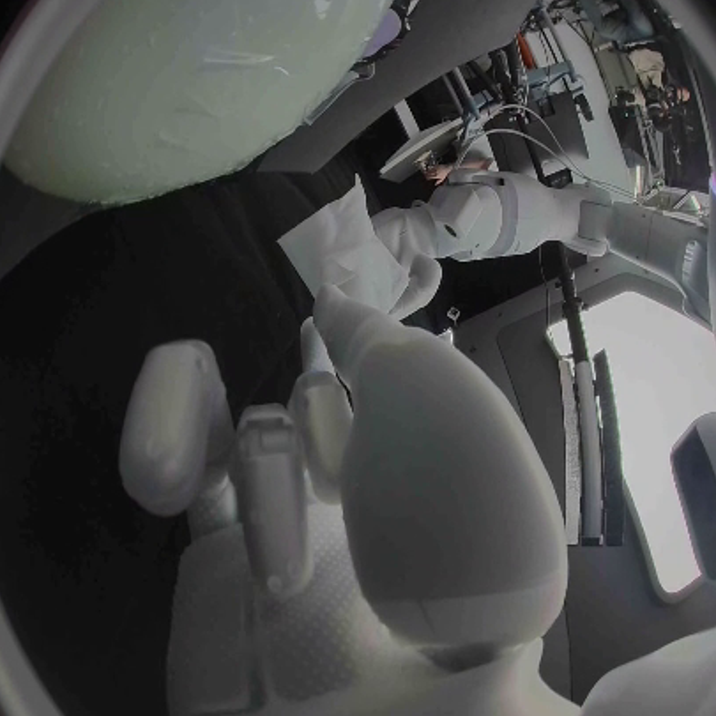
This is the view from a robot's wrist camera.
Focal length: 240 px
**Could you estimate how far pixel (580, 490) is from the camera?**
~335 mm

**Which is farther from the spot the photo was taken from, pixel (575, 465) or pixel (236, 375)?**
pixel (236, 375)

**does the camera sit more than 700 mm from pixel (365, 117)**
no

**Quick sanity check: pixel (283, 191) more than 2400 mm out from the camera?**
no

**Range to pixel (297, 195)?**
~1069 mm

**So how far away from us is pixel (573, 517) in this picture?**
~317 mm

